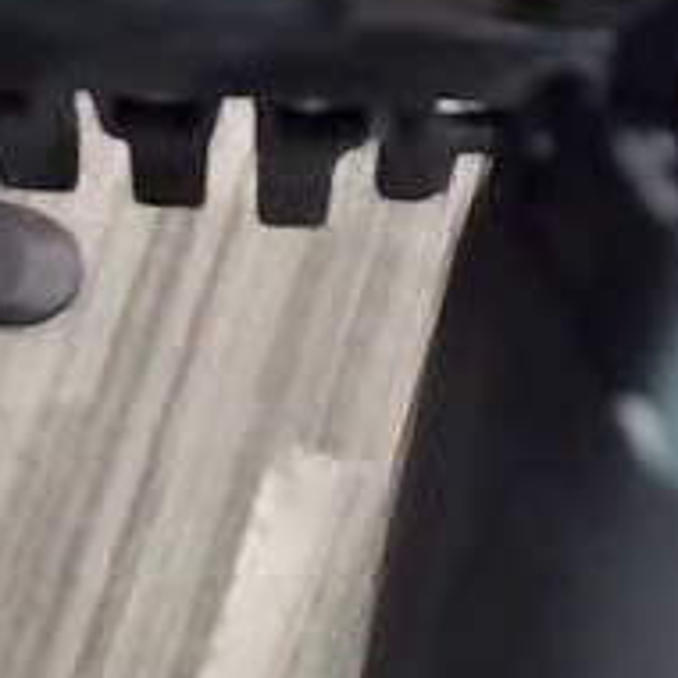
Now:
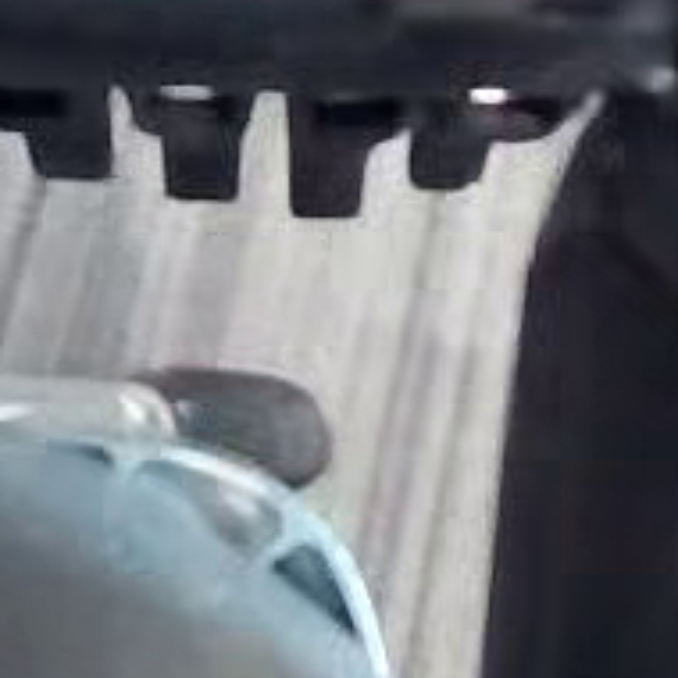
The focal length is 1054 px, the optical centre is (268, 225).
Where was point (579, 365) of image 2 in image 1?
on the gripper
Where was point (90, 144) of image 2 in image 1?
on the gripper
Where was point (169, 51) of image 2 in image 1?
on the gripper
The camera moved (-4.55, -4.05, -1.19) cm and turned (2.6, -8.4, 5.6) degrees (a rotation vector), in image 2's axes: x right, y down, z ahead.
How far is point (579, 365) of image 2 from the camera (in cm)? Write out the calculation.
Same point in image 1: it moves with the camera, so can't triangulate
Depth by eye ≈ 5.6 cm
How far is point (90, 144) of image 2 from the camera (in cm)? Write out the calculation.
Same point in image 1: it moves with the camera, so can't triangulate
Depth by eye ≈ 12.3 cm
